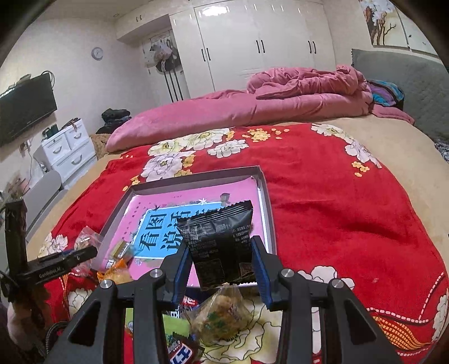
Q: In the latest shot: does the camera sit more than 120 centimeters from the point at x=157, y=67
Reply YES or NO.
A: YES.
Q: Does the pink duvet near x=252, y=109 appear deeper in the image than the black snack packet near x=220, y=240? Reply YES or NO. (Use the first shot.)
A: YES.
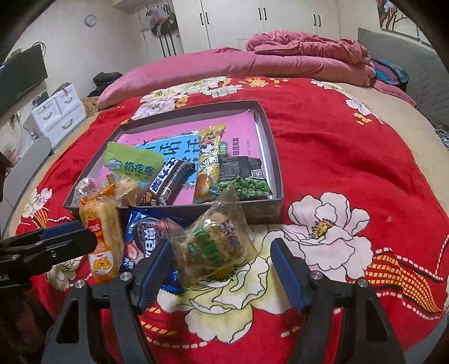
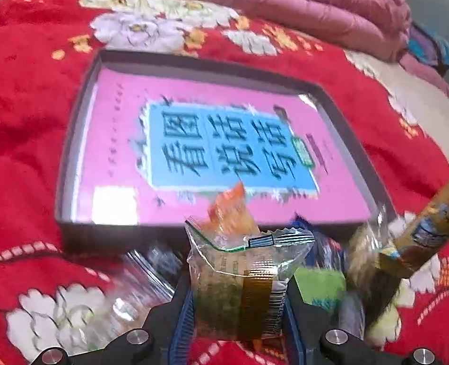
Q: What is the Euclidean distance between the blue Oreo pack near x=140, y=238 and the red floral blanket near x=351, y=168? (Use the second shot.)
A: 26.8 centimeters.
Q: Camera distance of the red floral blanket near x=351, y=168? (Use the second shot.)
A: 18.9 centimeters.
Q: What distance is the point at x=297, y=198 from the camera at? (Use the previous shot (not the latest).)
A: 16.5 centimeters.
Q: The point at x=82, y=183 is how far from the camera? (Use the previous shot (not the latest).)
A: 19.8 centimeters.
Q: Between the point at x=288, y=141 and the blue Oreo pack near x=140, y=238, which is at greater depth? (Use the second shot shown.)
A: The point at x=288, y=141.
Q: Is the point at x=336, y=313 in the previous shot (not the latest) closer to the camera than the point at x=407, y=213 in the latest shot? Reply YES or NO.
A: YES.
